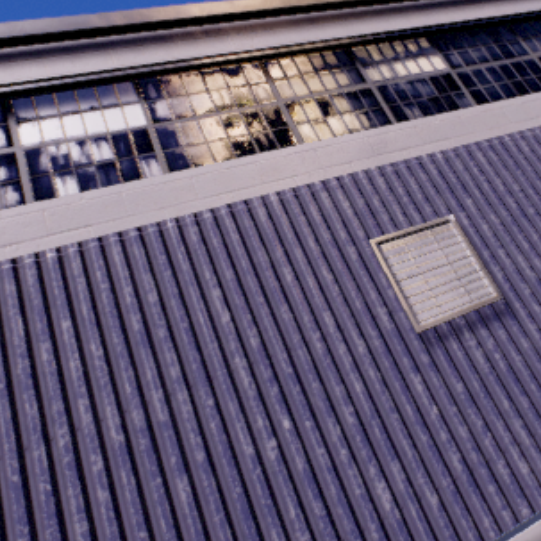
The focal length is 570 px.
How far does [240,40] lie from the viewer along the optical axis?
6631 millimetres

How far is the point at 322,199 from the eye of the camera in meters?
5.70

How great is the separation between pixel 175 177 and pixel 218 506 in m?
2.89

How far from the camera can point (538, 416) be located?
4876 mm

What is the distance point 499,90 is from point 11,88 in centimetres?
569

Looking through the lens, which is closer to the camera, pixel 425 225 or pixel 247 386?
pixel 247 386

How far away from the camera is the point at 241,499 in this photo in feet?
14.6

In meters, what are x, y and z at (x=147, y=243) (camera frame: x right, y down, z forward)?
(-1.05, -0.27, 5.30)

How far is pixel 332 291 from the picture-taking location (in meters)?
5.24

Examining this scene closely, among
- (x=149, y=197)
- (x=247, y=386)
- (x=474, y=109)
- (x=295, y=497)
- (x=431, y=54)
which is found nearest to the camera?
(x=295, y=497)

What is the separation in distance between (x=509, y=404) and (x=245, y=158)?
3.41 metres

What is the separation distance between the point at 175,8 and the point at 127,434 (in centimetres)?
466

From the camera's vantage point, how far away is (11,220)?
5.28 metres

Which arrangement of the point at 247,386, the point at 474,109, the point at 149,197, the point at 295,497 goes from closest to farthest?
1. the point at 295,497
2. the point at 247,386
3. the point at 149,197
4. the point at 474,109

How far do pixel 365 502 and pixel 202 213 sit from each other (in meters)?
2.82

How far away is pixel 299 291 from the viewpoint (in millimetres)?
5216

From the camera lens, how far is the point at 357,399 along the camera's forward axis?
15.8 feet

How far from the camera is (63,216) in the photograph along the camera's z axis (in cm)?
535

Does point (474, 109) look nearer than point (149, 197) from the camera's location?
No

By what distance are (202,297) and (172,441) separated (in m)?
1.16

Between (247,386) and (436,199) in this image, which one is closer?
(247,386)

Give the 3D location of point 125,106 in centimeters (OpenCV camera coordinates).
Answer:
(-150, -177, 618)

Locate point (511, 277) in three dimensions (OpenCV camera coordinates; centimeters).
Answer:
(242, 7, 549)
